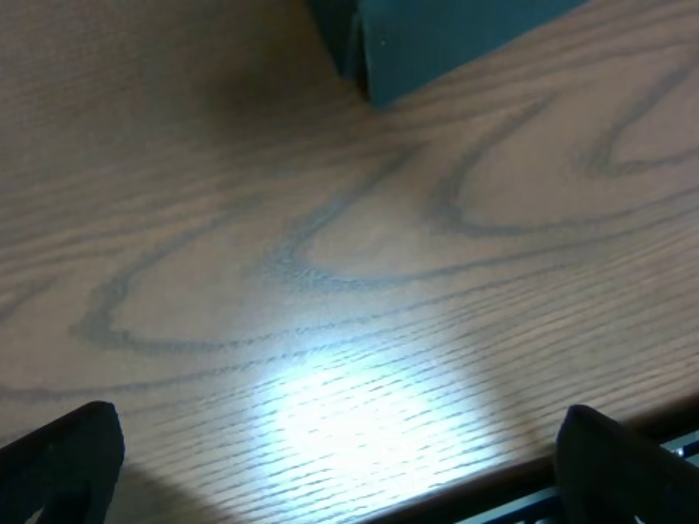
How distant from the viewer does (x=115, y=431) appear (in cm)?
9.5

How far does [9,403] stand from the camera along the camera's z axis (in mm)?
260

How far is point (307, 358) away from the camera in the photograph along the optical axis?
27.2 cm

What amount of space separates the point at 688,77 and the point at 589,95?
60 millimetres

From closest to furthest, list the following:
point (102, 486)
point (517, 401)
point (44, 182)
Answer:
point (102, 486) → point (44, 182) → point (517, 401)

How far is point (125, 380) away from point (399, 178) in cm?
19.4

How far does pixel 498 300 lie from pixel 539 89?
12.3 centimetres

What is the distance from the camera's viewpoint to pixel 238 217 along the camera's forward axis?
264 millimetres

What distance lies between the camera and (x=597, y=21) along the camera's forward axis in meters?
0.272

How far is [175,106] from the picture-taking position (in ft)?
0.843

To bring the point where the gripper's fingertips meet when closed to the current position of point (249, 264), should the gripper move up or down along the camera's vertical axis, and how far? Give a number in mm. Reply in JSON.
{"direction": "up", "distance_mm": 33}

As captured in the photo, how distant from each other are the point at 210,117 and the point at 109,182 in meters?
0.066

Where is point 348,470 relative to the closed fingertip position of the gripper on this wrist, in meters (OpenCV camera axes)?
(0.003, 0.090, 0.184)

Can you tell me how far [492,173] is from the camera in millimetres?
273

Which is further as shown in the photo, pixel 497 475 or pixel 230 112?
pixel 497 475

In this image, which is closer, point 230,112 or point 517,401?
point 230,112

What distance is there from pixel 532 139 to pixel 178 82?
20.2 centimetres

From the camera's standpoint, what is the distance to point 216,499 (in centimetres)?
27.4

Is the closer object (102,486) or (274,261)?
(102,486)

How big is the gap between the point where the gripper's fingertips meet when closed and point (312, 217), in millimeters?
183

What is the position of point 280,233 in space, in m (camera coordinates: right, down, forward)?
(-0.039, -0.016, 0.266)

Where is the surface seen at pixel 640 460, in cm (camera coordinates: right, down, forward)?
(4.3, 3.0, 7.1)

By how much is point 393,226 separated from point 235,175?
0.094 metres

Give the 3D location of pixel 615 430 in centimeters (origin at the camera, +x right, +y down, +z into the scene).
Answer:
(4.4, 2.8, 7.9)

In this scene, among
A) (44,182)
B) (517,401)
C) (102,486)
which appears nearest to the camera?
(102,486)

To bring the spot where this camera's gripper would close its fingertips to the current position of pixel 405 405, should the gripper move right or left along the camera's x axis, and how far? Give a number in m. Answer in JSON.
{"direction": "right", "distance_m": 0.036}

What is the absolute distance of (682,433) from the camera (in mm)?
276
